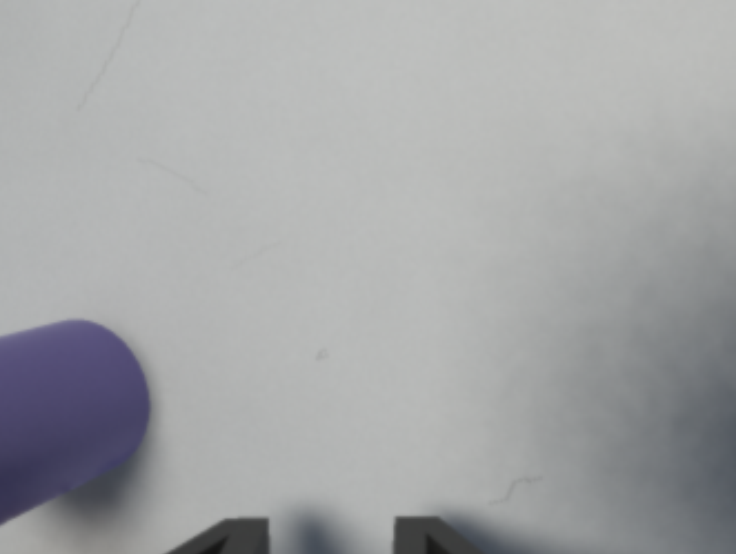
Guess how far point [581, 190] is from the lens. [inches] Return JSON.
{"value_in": 4.0}
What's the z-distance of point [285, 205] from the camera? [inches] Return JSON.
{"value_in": 4.5}
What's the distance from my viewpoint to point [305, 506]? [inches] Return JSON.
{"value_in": 4.7}
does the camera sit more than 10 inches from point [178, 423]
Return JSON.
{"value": false}
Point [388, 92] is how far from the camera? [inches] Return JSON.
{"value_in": 4.2}
